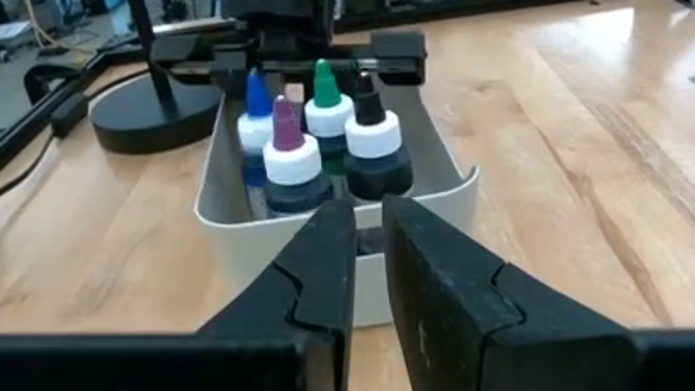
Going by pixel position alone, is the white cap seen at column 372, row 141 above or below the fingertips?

above

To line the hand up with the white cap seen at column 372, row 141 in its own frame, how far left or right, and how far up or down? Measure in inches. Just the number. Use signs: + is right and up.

0.8, -1.9

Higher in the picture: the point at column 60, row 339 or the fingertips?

the fingertips

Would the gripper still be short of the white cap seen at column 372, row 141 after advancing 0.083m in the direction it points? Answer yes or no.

yes

